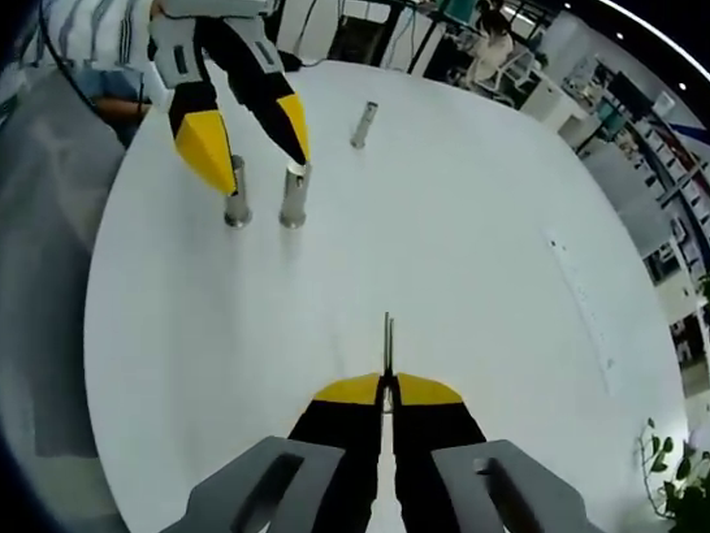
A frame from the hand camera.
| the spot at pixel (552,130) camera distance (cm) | 71 |
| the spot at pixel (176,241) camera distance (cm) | 20 |
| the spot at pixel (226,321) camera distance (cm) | 19 |
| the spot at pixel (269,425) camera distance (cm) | 16 |
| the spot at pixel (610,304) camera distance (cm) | 33 |
